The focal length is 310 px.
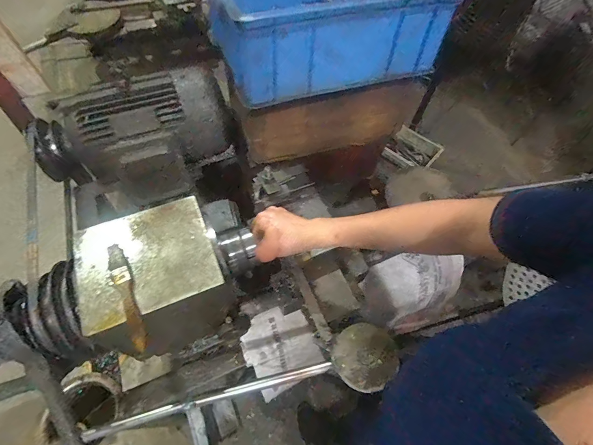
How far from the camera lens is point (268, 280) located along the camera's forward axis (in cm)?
57.3

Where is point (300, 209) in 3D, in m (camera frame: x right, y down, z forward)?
(0.009, -0.025, 0.609)

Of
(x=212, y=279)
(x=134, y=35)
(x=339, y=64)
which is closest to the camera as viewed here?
(x=212, y=279)

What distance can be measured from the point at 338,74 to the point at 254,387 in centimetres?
53.7

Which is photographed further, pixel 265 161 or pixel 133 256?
pixel 265 161

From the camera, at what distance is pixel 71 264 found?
42.2cm

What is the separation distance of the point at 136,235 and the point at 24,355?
0.205 meters

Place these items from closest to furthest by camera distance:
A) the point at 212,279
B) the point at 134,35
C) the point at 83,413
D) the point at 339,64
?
the point at 212,279, the point at 339,64, the point at 83,413, the point at 134,35

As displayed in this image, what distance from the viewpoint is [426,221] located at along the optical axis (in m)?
0.408

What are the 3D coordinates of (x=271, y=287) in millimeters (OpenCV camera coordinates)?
(-46, 119, 574)

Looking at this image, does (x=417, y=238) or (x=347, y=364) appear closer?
(x=417, y=238)

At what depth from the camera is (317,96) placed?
0.576 m

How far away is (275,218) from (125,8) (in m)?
1.161

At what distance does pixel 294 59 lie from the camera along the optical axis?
49.4 cm

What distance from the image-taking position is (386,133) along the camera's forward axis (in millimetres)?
743

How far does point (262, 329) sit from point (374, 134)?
0.504 m

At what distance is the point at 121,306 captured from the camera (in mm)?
388

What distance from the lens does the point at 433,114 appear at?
1.165 meters

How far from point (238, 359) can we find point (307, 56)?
23.30 inches

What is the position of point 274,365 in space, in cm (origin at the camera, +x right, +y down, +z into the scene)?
(-4.9, 31.1, 68.2)

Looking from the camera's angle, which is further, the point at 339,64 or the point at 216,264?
the point at 339,64

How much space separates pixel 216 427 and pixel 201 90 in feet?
2.205

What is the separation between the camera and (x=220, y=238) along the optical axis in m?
0.503
